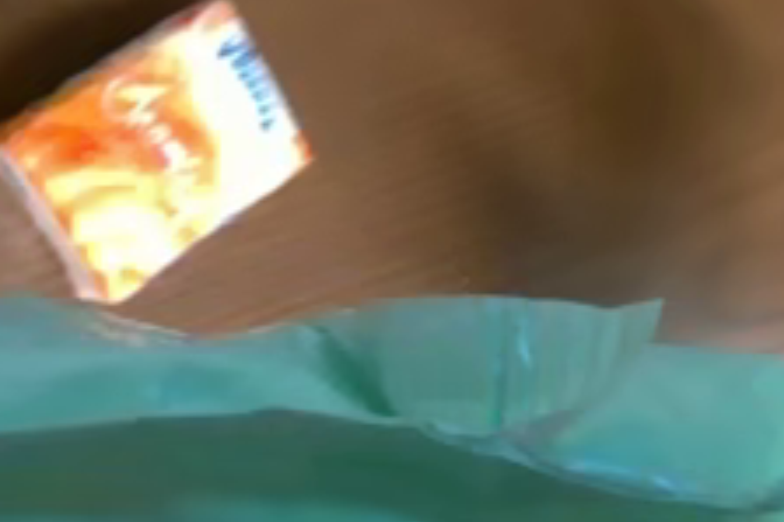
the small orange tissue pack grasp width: 7.5 cm
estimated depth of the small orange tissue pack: 30.9 cm
